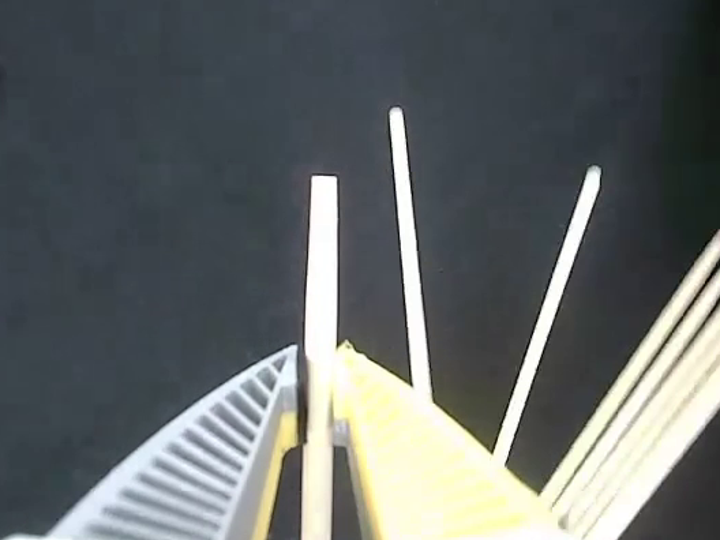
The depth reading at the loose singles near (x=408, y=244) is 24.6 centimetres.
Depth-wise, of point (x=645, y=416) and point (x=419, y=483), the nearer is point (x=419, y=483).
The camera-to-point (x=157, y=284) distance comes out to 23.1 centimetres.
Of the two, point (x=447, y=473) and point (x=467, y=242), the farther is point (x=467, y=242).
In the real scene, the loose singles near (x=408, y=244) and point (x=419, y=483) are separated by 15.9 centimetres, point to point.
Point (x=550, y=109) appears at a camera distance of 25.6 centimetres.
